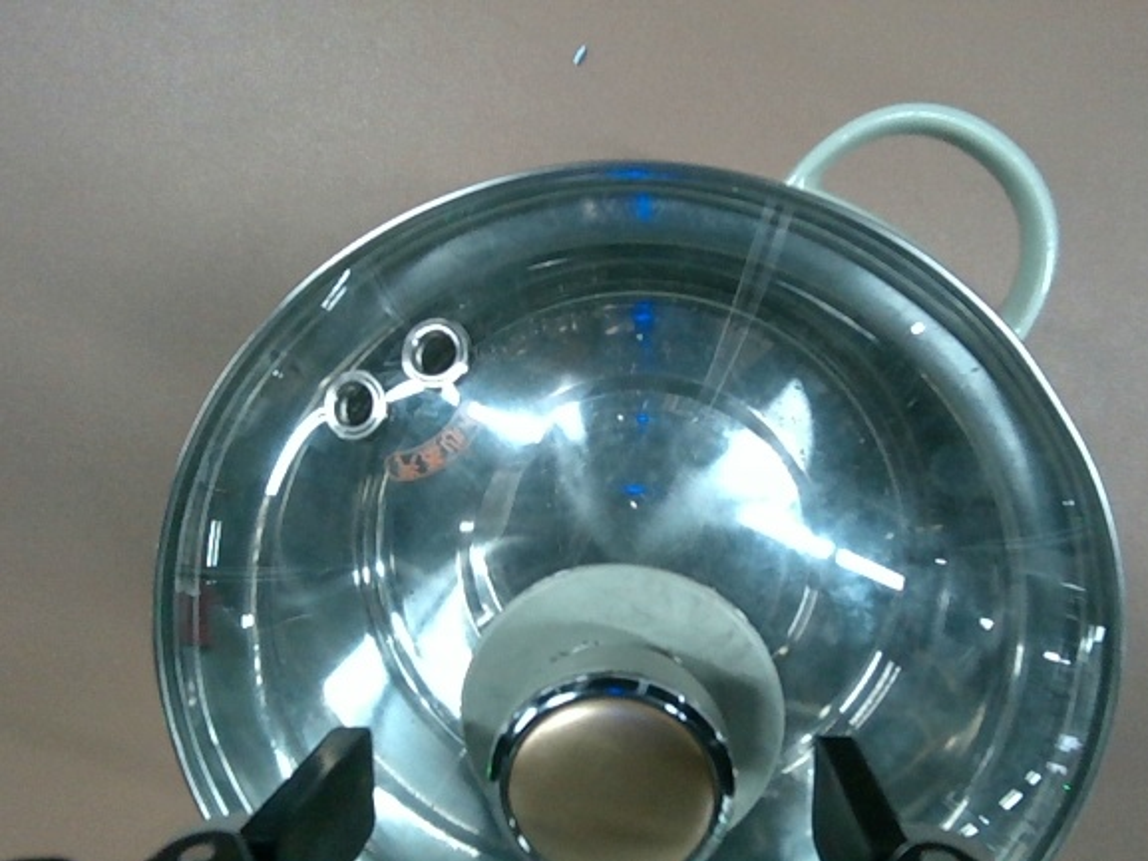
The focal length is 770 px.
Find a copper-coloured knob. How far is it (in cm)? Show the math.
Location: (611, 782)
Opposite edges: (528, 725), (693, 854)
Size in pixels = √((693 - 528)² + (854 - 725)²) = 209 px
Actual size ≈ 3.6 cm
Distance = focal length · actual size / size in pixels = 770 · 3.6 / 209 = 13.3 cm
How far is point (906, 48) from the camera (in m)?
0.289
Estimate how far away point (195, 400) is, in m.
0.321
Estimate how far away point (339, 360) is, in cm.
18.5
